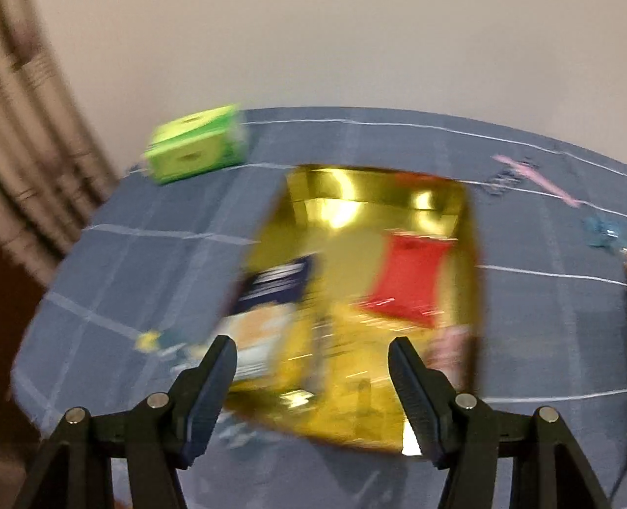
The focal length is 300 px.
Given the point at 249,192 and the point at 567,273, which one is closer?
the point at 567,273

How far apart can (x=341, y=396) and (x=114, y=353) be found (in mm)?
226

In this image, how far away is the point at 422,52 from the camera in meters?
0.357

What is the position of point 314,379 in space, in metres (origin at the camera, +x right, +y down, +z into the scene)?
(0.001, 0.075, 0.169)

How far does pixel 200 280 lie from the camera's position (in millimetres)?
278

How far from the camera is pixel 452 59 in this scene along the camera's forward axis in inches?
13.82

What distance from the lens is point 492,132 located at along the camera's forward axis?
384mm

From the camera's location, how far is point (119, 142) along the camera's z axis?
0.641 metres

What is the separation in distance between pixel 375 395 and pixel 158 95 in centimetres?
66.1

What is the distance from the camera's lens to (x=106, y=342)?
247mm

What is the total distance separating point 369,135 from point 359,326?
0.987 feet

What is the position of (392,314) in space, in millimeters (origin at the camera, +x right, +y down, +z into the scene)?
(55, 42, 203)

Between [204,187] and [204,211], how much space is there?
0.051m

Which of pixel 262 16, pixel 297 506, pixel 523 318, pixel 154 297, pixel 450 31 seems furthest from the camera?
pixel 262 16

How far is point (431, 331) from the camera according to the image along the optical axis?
0.628ft

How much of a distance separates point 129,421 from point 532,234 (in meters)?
0.356

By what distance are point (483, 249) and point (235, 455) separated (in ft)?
0.926

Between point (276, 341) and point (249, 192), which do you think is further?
point (249, 192)

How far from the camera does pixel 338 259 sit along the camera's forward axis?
27.4cm

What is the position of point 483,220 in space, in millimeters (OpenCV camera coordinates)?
(181, -37, 284)

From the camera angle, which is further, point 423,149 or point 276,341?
point 423,149

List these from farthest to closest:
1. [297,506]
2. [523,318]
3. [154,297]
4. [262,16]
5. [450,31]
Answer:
[262,16] > [450,31] > [154,297] > [523,318] > [297,506]

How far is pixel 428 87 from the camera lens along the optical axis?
0.398m
